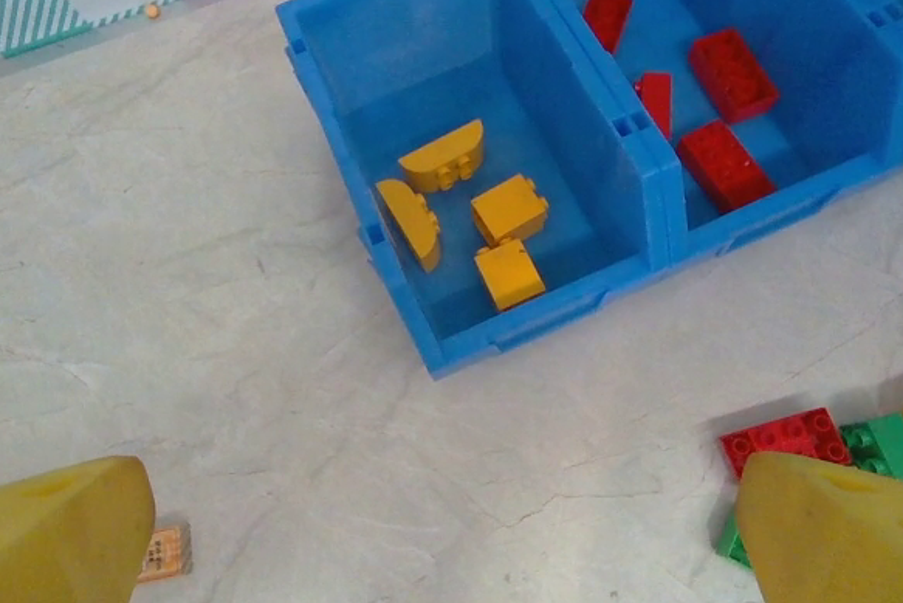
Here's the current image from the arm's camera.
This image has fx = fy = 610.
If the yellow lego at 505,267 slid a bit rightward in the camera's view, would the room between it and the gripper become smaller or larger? Larger
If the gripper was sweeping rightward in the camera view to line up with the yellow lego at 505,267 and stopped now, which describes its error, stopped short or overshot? Stopped short
